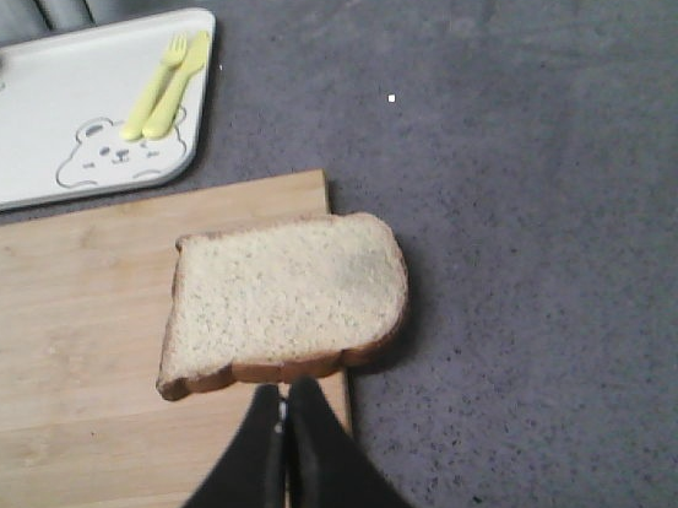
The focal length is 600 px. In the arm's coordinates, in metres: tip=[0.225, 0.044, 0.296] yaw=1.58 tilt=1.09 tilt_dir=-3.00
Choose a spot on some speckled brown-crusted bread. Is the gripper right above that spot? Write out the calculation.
Speckled brown-crusted bread: at (281, 301)
Where the gripper would land: below the image
Gap right in the image ≈ -0.047 m
Gap up in the image ≈ 0.155 m
Image right, in the arm's axes = (cos(yaw), sin(yaw)) = (cos(1.58), sin(1.58)) = (-0.009, 1.000)
Image up, in the arm's axes = (-sin(yaw), cos(yaw)) = (-1.000, -0.009)
Move = gap right × image right + gap up × image up = -0.047 × (-0.009, 1.000) + 0.155 × (-1.000, -0.009) = (-0.155, -0.048) m
Goal = tip + move = (0.225, 0.044) + (-0.155, -0.048) = (0.070, -0.004) m
Length of the move = √((-0.155)² + (-0.048)²) = 0.162 m
Lined up (within 0.02 m)? 0.162 ≥ 0.02, so no
